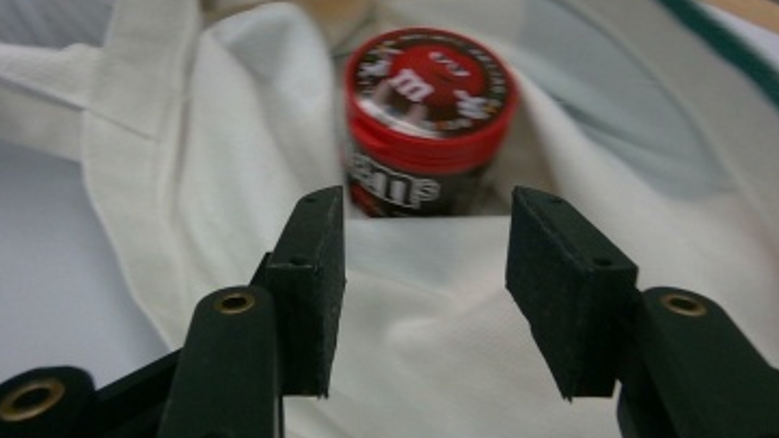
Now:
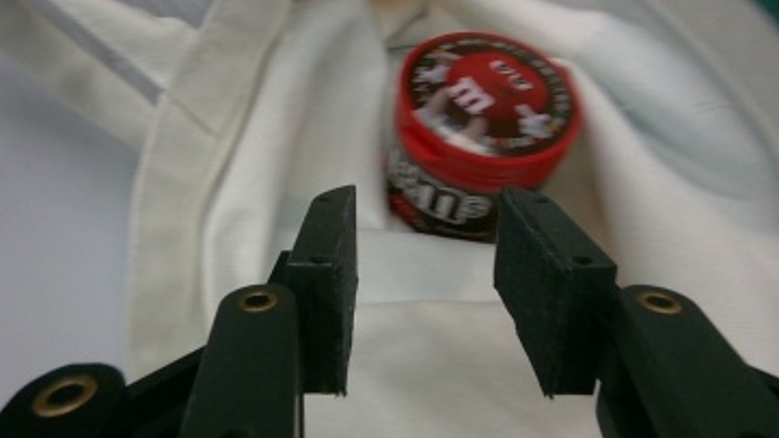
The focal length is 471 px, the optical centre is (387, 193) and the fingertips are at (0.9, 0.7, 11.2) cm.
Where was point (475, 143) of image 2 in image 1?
[418, 128]
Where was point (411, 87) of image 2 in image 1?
[355, 81]
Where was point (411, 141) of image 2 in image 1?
[359, 132]
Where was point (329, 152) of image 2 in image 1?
[283, 148]
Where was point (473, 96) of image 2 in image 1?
[414, 85]
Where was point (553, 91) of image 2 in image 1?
[490, 75]
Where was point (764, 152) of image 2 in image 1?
[685, 120]
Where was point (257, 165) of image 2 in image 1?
[211, 162]
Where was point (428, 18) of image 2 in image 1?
[376, 23]
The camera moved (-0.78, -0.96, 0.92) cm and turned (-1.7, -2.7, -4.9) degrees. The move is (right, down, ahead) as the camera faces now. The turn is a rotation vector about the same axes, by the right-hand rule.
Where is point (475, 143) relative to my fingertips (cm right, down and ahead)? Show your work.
Match in image 1: (418, 128)
Lens distortion: small
Without the rotation = (418, 128) rotated by (1.7, 2.7, 4.9) degrees = (447, 117)
Disparity in x = 447 − 475 = -28 px
Pixels from centre = 447 − 387 = 60 px
Depth = (focal length × move right − pixels from centre × move ahead) ÷ disparity = (471 × (-0.78) − 60 × 0.92) ÷ (-28) = (-367.38 − 55.2) ÷ (-28) = -422.58 ÷ (-28) = 15.1 cm
Right of the camera = (x − centre x) × depth ÷ focal length = (475 − 387) × 15.1 ÷ 471 = 2.8 cm
Down from the camera = (y − centre y) × depth ÷ focal length = (143 − 193) × 15.1 ÷ 471 = -1.6 cm
Offset = (right, down, depth) − fingertips = (2.8, -1.6, 15.1) − (0.9, 0.7, 11.2) = (1.9, -2.3, 3.9) cm
Between the fingers? no
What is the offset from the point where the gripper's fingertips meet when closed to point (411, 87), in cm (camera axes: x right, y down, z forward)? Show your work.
Match in image 1: (355, 81)
Lens distortion: small
Without the rotation = (355, 81) rotated by (1.7, 2.7, 4.9) degrees = (387, 65)
Disparity in x = 387 − 411 = -24 px
Pixels from centre = 387 − 387 = 0 px
Depth = (focal length × move right − pixels from centre × move ahead) ÷ disparity = (471 × (-0.78) − 0 × 0.92) ÷ (-24) = (-367.38 − 0) ÷ (-24) = -367.38 ÷ (-24) = 15.3 cm
Right of the camera = (x − centre x) × depth ÷ focal length = (411 − 387) × 15.3 ÷ 471 = 0.8 cm
Down from the camera = (y − centre y) × depth ÷ focal length = (87 − 193) × 15.3 ÷ 471 = -3.4 cm
Offset = (right, down, depth) − fingertips = (0.8, -3.4, 15.3) − (0.9, 0.7, 11.2) = (-0.1, -4.1, 4.1) cm
Between the fingers? no
